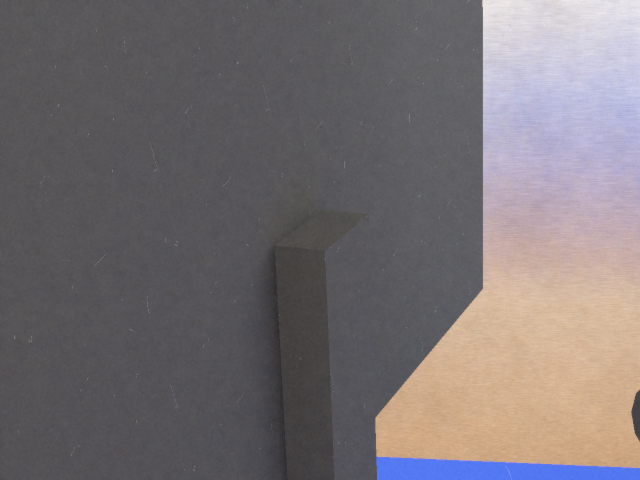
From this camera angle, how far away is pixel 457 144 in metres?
0.868

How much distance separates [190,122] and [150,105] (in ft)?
0.107

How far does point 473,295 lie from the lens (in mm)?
935

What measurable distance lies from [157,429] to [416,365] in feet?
1.055

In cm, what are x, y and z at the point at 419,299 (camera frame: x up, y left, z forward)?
(-3.6, -6.1, 82.5)

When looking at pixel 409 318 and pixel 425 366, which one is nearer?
pixel 409 318

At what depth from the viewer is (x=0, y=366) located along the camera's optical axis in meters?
0.435

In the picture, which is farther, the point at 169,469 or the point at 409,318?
the point at 409,318

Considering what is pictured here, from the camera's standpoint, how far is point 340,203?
0.692 m

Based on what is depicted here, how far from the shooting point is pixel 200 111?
54.4 cm

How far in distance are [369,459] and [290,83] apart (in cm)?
20.0

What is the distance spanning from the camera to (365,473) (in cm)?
68.6

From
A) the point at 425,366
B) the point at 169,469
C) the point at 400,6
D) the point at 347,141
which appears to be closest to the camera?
the point at 169,469

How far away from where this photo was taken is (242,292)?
59.5 centimetres

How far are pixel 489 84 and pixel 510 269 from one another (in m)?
0.184

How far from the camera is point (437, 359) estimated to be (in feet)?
4.457

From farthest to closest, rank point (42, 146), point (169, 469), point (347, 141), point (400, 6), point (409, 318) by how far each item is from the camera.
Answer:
point (409, 318)
point (400, 6)
point (347, 141)
point (169, 469)
point (42, 146)

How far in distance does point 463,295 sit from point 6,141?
0.528 metres

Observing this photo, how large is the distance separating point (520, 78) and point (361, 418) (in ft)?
2.124

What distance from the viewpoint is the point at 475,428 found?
4.516ft

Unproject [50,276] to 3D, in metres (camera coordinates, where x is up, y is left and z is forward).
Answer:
(-0.012, 0.091, 0.456)

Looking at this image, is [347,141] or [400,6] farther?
[400,6]

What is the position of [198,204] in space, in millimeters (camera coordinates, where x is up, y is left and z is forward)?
(14, 49, 549)
